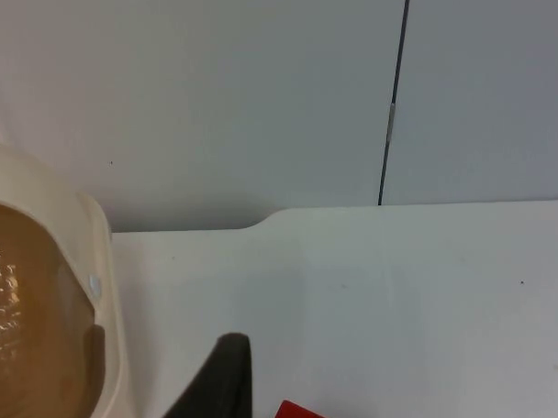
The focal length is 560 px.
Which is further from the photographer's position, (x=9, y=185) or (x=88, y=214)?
(x=88, y=214)

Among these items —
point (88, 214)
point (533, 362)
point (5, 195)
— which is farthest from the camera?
point (533, 362)

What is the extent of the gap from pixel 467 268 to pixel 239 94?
28.9cm

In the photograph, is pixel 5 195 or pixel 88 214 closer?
pixel 5 195

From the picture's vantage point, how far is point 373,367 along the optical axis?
50.3 centimetres

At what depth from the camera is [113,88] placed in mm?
523

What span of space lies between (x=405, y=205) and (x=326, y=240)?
0.104 m

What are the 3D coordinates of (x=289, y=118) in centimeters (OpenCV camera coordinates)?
(1.0, -8.8, 54.7)

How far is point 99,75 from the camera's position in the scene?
51.2 centimetres

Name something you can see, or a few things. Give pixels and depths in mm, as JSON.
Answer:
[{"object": "grey partition wall", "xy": [259, 95], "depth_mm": 528}]

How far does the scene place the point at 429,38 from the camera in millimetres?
482

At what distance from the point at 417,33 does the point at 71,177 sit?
38.3 cm

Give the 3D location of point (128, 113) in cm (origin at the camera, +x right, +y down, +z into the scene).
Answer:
(-14.6, -9.3, 54.5)

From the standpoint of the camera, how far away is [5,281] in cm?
33.0

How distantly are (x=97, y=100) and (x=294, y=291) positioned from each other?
0.266 meters

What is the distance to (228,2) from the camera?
458 millimetres

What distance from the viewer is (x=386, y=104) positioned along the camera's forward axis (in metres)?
0.535

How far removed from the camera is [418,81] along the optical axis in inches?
20.24
